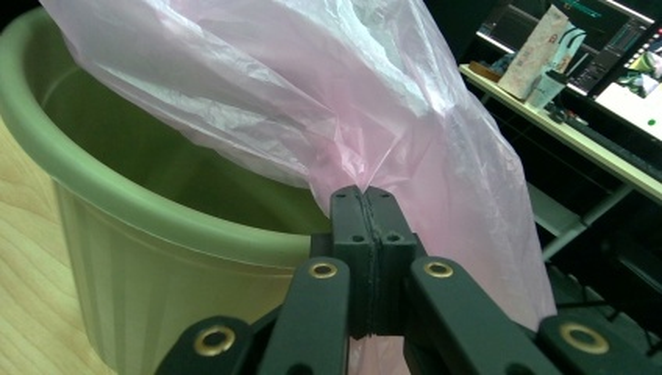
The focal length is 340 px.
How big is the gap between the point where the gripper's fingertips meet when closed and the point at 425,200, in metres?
0.024

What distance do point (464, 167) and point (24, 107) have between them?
134 millimetres

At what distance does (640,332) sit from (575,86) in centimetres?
128.7

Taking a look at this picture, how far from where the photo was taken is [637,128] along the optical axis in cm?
147.1

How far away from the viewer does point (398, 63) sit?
0.134 metres

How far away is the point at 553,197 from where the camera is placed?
1.826 meters

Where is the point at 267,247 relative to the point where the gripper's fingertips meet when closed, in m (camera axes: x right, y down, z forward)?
(-0.026, 0.010, -0.018)

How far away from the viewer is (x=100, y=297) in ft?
0.579

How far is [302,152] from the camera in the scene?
11.5 centimetres

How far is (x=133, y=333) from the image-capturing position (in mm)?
184

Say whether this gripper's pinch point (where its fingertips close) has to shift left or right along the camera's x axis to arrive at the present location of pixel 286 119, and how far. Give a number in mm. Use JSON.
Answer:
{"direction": "left", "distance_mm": 24}

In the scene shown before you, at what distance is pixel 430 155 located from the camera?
11.6 cm

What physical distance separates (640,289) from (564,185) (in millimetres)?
575

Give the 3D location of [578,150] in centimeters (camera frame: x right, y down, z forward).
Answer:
(94.5, -13.9, 128.2)

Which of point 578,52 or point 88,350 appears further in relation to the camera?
point 578,52

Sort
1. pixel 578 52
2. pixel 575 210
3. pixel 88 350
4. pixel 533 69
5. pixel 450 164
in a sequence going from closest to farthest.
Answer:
pixel 450 164 → pixel 88 350 → pixel 533 69 → pixel 578 52 → pixel 575 210

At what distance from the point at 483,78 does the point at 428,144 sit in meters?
1.414

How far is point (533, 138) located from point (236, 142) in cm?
201.8

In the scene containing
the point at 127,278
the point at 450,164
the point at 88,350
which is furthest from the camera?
the point at 88,350

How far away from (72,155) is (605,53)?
1.929 m

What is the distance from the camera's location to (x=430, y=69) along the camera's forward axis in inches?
5.24

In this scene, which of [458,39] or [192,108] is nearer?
[192,108]

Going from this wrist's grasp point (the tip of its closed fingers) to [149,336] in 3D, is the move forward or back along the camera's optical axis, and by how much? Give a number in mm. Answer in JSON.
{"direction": "forward", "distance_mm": 69}

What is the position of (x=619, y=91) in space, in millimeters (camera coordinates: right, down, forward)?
(1255, -417, 1464)

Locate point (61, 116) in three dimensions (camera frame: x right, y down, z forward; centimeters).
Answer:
(-13.7, -3.6, 17.2)

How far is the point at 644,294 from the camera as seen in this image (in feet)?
4.654

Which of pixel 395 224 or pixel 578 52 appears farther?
pixel 578 52
